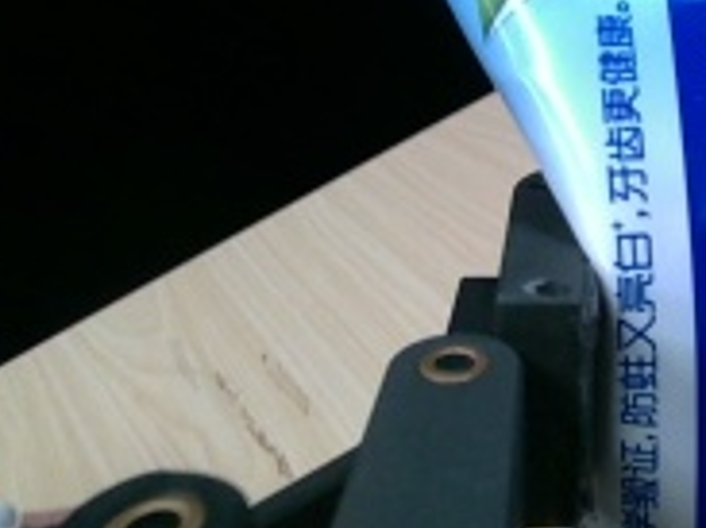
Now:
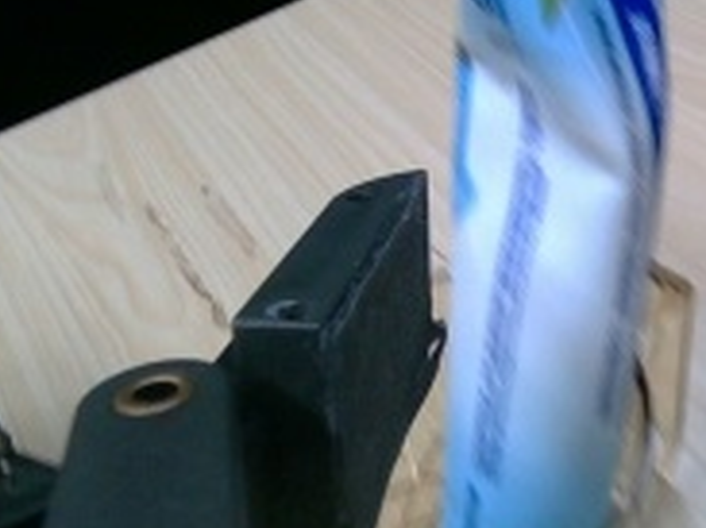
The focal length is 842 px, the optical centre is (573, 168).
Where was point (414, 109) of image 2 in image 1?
[436, 276]
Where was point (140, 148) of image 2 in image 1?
[207, 323]
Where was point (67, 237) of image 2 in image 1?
[151, 405]
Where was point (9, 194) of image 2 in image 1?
[99, 371]
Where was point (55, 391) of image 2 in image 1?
out of view
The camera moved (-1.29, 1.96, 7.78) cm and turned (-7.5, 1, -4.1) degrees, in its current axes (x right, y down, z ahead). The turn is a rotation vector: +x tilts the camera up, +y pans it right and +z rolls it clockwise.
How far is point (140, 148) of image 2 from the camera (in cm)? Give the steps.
Match in image 1: (207, 323)
Lens distortion: small
Corrected for the turn = (207, 323) rotated by (7.5, -1, 4.1) degrees = (188, 185)
Shift in x = 188 − 140 = 48 px
Pixels from centre = 188 − 573 = -385 px
Depth = (focal length × move right − pixels from centre × move ahead) ÷ shift = (842 × (-1.29) − (-385) × 7.78) ÷ 48 = (-1086.18 − (-2995.3)) ÷ 48 = 1909.12 ÷ 48 = 39.8 cm
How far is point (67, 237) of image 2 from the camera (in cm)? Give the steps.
Match in image 1: (151, 405)
Lens distortion: small
Corrected for the turn = (151, 405) rotated by (7.5, -1, 4.1) degrees = (132, 261)
Shift in x = 132 − 67 = 65 px
Pixels from centre = 132 − 573 = -441 px
Depth = (focal length × move right − pixels from centre × move ahead) ÷ shift = (842 × (-1.29) − (-441) × 7.78) ÷ 65 = (-1086.18 − (-3430.98)) ÷ 65 = 2344.8 ÷ 65 = 36.1 cm
